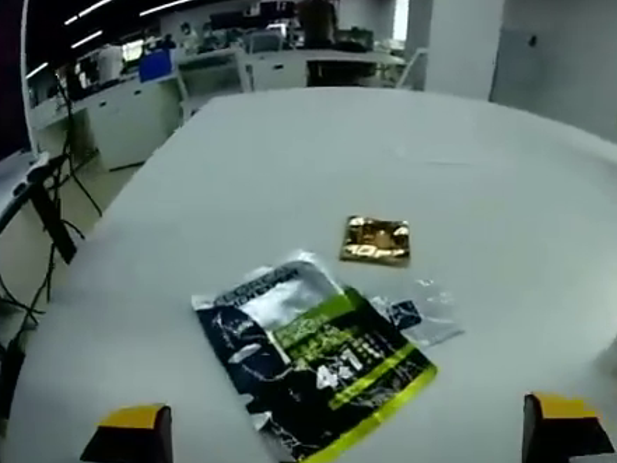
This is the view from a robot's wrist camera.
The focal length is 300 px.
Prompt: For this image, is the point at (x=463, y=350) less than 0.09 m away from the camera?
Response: No

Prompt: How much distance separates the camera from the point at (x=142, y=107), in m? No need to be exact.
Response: 1.98 m

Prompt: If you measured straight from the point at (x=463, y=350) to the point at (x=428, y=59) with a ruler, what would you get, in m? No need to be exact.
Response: 2.78 m

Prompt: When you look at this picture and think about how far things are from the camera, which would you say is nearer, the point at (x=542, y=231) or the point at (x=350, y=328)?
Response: The point at (x=350, y=328)

